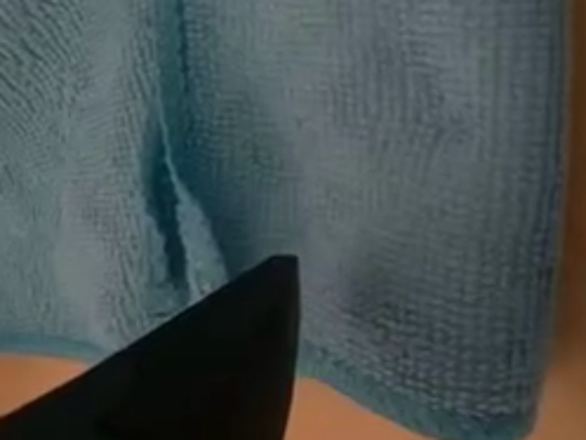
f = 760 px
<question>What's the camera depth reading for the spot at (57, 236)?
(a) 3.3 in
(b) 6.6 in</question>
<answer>b</answer>
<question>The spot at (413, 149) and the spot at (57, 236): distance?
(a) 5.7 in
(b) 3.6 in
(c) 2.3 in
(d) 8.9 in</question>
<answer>b</answer>
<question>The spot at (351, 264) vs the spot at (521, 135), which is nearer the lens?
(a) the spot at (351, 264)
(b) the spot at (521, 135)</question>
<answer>b</answer>
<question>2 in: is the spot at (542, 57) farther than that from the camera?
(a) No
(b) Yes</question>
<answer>b</answer>
